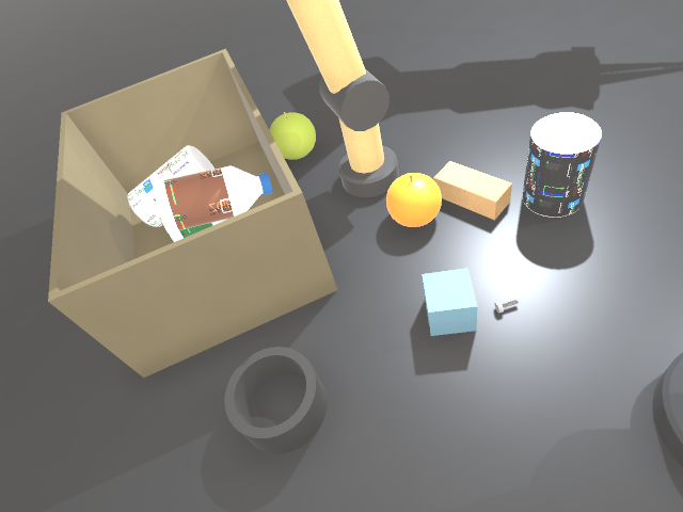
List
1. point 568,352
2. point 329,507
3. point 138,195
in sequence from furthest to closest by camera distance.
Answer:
point 138,195 → point 568,352 → point 329,507

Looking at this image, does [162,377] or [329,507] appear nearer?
[329,507]

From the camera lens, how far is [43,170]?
917mm

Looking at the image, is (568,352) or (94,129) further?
(94,129)

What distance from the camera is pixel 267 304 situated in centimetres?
55.0

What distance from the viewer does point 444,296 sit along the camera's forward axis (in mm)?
486

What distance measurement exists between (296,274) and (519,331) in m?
0.255

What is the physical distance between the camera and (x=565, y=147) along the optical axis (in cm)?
50.3

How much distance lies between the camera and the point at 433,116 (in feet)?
2.518

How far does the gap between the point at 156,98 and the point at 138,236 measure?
0.215 m

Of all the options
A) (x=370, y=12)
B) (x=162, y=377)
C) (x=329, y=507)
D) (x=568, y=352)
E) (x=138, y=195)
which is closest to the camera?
(x=329, y=507)

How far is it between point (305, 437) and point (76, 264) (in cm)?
31.0

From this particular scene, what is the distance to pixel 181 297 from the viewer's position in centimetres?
48.9

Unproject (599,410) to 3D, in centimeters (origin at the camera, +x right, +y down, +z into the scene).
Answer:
(24.3, 14.5, 43.2)

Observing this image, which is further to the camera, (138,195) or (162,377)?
(138,195)

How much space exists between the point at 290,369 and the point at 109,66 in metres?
1.054

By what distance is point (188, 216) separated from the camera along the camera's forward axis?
23.64 inches

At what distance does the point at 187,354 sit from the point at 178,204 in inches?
7.53

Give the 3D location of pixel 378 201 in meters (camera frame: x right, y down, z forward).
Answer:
(0.054, -0.080, 0.668)

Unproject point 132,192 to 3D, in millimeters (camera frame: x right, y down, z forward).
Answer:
(-306, -93, 671)

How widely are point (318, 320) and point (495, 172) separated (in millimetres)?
333

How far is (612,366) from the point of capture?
454 millimetres

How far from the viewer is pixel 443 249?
0.589 m
